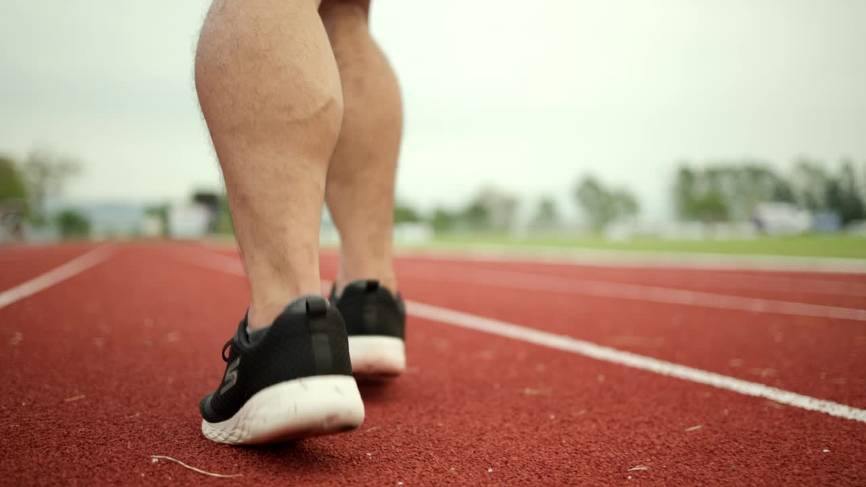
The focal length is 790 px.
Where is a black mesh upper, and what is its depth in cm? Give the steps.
Pixel: (281, 355)
Endpoints: (200, 406), (340, 319)
Span in the image = √((340 − 200)² + (406 − 319)²) = 165 px
Real span ≈ 13.6 cm
Distance = focal length × real span ÷ span in the image = 790 × 13.6 ÷ 165 = 65.1 cm
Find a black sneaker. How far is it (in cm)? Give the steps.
Pixel: (286, 379)
Endpoints: (206, 437), (345, 336)
Span in the image = √((345 − 206)² + (437 − 336)²) = 172 px
Real span ≈ 14.0 cm
Distance = focal length × real span ÷ span in the image = 790 × 14.0 ÷ 172 = 64.3 cm
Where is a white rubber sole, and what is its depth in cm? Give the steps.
Pixel: (293, 412)
Endpoints: (201, 432), (359, 396)
Span in the image = √((359 − 201)² + (432 − 396)²) = 162 px
Real span ≈ 12.9 cm
Distance = focal length × real span ÷ span in the image = 790 × 12.9 ÷ 162 = 62.9 cm
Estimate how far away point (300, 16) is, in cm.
71.1
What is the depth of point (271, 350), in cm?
65.5
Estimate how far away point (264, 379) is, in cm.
65.4
